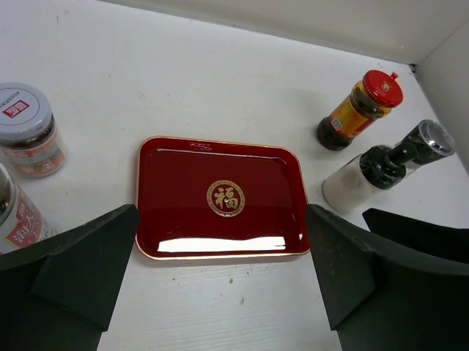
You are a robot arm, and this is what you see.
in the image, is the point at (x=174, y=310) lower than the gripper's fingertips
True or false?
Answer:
True.
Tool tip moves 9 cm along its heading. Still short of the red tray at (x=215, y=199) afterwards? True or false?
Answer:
true
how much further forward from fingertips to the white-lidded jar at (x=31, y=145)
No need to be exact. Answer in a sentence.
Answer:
Looking down the gripper's axis, the fingertips are behind the white-lidded jar at (x=31, y=145) by 12 cm.
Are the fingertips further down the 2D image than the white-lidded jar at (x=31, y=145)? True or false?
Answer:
True.
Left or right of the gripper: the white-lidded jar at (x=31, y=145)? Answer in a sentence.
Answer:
Compared with the jaws, the white-lidded jar at (x=31, y=145) is off to the left.
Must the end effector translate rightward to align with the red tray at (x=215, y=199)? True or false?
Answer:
false
